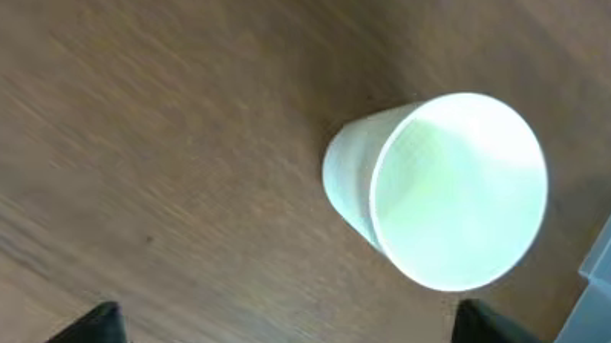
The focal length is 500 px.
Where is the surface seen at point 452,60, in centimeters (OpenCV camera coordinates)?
(8.3, -6.3, 28.1)

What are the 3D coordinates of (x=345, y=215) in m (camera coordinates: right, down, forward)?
(0.019, 0.021, 0.246)

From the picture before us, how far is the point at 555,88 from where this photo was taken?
305 mm

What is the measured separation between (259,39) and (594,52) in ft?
0.707

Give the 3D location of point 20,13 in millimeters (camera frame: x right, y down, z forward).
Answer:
(-126, -70, 214)

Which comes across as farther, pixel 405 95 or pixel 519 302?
pixel 519 302

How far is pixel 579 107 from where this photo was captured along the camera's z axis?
0.312 meters

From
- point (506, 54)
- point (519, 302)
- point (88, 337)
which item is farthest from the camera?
point (519, 302)

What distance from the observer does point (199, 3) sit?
236 mm

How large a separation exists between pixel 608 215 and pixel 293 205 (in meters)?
0.215

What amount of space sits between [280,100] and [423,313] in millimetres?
148

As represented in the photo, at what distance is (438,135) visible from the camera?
9.91 inches

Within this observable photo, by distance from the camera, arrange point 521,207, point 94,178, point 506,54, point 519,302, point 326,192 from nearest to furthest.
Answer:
point 521,207, point 94,178, point 326,192, point 506,54, point 519,302

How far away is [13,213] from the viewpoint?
0.725ft

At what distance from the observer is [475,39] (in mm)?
285

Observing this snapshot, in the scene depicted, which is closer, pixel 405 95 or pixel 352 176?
pixel 352 176

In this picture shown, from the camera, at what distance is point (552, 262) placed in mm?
317

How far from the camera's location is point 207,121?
243 millimetres

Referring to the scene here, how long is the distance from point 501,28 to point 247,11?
151mm

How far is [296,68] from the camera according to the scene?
254 mm

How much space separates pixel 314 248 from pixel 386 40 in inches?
4.67

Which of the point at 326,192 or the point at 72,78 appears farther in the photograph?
the point at 326,192

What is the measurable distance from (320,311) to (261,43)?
0.145 meters
